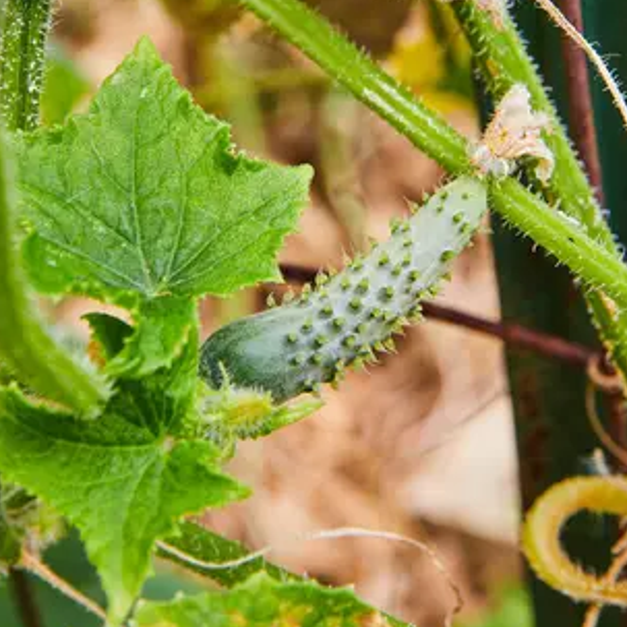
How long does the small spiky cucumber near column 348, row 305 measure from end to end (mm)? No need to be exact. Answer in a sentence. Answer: It's 55 millimeters long.
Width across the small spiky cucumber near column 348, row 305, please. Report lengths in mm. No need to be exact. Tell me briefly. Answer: The small spiky cucumber near column 348, row 305: about 15 millimeters.
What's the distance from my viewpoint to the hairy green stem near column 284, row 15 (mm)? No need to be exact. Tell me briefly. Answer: Roughly 382 millimeters.
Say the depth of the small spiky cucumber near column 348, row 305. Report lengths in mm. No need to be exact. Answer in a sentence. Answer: The depth is 346 millimeters.
